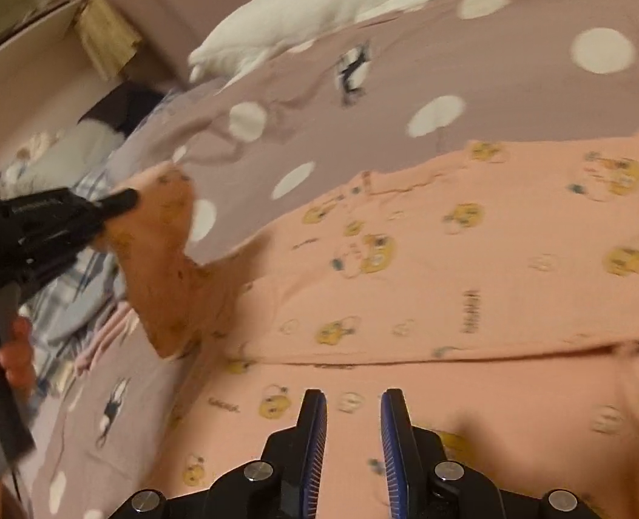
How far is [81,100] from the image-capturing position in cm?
134.2

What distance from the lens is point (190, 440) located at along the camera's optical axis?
0.252m

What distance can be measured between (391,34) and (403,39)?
1.12 inches

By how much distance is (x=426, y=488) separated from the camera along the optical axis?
0.068 m

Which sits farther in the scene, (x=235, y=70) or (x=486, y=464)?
(x=235, y=70)

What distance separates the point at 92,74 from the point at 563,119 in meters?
1.878

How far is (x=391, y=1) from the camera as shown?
1.796 ft

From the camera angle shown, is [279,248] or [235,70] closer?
[279,248]

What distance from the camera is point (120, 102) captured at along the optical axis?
129.5 cm

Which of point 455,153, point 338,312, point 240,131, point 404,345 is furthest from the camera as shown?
point 240,131

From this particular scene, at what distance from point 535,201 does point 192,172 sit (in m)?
0.563

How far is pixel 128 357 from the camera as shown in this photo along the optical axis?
46.7 cm

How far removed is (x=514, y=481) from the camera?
0.109m

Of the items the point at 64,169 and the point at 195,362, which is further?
the point at 64,169

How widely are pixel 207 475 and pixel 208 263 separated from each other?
1.009ft

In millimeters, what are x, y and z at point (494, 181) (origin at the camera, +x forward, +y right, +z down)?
(244, 123, -58)

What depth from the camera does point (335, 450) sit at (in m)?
0.173

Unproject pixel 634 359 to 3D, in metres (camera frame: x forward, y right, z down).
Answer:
(0.107, 0.124, 0.036)

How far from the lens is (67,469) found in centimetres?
38.8

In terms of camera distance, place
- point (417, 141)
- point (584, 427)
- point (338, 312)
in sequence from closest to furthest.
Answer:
point (584, 427), point (338, 312), point (417, 141)

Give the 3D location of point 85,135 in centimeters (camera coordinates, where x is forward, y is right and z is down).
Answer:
(118.8, -90.2, -49.8)

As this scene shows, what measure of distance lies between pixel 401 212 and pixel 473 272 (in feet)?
0.345

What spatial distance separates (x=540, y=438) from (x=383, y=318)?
4.66 inches
